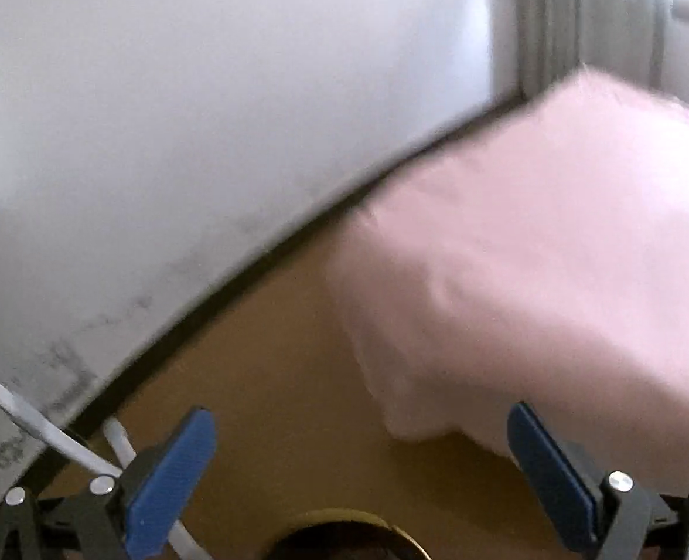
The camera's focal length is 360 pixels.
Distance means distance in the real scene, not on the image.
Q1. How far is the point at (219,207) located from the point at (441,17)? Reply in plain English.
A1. They're about 961 millimetres apart.

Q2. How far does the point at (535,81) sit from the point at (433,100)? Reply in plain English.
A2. Roughly 867 millimetres in a straight line.

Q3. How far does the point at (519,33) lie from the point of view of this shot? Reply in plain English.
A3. 1326 millimetres from the camera.

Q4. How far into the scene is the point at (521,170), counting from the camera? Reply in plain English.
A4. Around 489 millimetres.

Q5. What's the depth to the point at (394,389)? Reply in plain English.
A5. About 403 millimetres.

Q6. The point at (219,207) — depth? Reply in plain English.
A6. 780 millimetres, roughly.

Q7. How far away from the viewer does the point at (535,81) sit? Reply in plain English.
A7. About 1494 millimetres.

